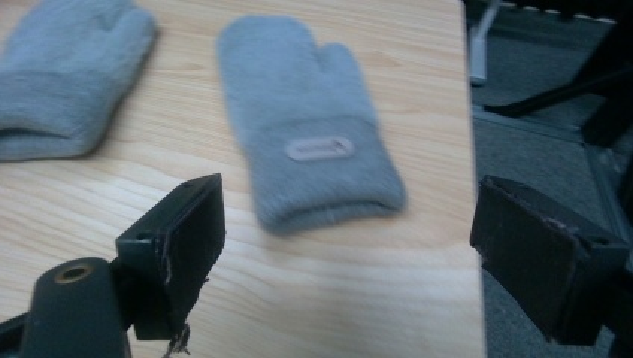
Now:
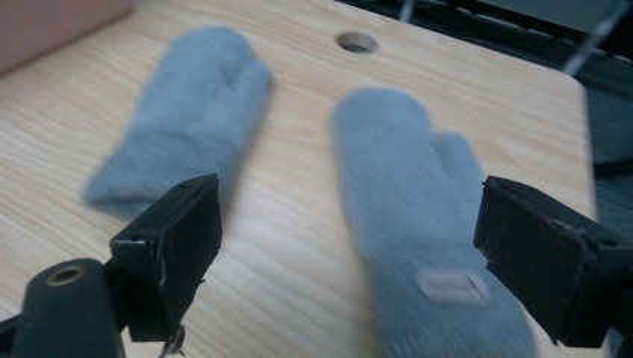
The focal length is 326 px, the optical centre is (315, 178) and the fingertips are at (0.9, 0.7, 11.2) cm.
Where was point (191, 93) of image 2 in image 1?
[59, 37]
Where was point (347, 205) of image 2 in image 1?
[230, 113]
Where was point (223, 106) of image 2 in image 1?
[97, 46]
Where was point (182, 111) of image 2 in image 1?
[49, 51]
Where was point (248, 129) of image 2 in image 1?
[128, 65]
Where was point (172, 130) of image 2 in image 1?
[38, 69]
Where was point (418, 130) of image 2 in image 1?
[297, 41]
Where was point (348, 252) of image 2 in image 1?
[235, 155]
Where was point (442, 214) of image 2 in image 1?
[315, 99]
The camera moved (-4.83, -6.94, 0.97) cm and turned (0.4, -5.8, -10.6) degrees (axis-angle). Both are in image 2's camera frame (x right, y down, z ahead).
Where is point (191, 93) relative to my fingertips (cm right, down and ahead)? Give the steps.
In image 1: (59, 37)
Lens distortion: small
Without the rotation = (59, 37) rotated by (-0.4, 5.8, 10.6) degrees = (136, 10)
Parallax in y = 10 - 93 = -83 px
Pixels from centre = 10 - 178 = -168 px
Depth = (focal length · move down - pixels from centre · move ahead) / parallax = (326 · (-6.94) - (-168) · 0.97) / (-83) = (-2262.44 - (-162.96)) / (-83) = -2099.48 / (-83) = 25.3 cm
Right of the camera ≈ -9.8 cm
Down from the camera ≈ -6.6 cm
From the fingertips = (right, down, depth) - fingertips = (-9.8, -6.6, 25.3) - (0.9, 0.7, 11.2) = (-10.7, -7.3, 14.1) cm
If I closed now, would that point be between the fingertips? no
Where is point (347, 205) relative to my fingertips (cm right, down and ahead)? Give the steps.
In image 1: (230, 113)
Lens distortion: small
Without the rotation = (230, 113) rotated by (-0.4, 5.8, 10.6) degrees = (277, 105)
Parallax in y = 105 - 205 = -100 px
Pixels from centre = 105 - 178 = -73 px
Depth = (focal length · move down - pixels from centre · move ahead) / parallax = (326 · (-6.94) - (-73) · 0.97) / (-100) = (-2262.44 - (-70.81)) / (-100) = -2191.63 / (-100) = 21.9 cm
Right of the camera = (x - centre x) · depth / focal length = (347 - 315) · 21.9 / 326 = 2.1 cm
Down from the camera = (y - centre y) · depth / focal length = (205 - 178) · 21.9 / 326 = 1.8 cm
From the fingertips = (right, down, depth) - fingertips = (2.1, 1.8, 21.9) - (0.9, 0.7, 11.2) = (1.2, 1.1, 10.7) cm
If I closed now, would that point be between the fingertips? no
